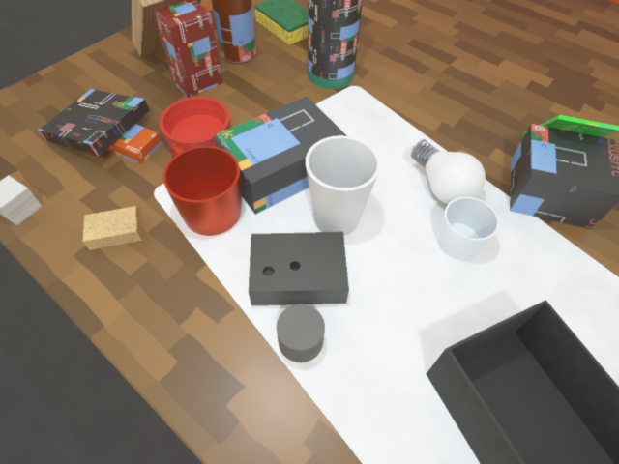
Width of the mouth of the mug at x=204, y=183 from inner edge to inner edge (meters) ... 0.069
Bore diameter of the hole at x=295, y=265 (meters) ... 0.010
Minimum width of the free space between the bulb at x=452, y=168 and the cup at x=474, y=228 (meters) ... 0.009
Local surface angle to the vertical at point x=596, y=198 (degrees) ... 0
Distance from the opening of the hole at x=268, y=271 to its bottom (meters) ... 0.007
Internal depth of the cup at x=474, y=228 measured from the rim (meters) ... 0.040
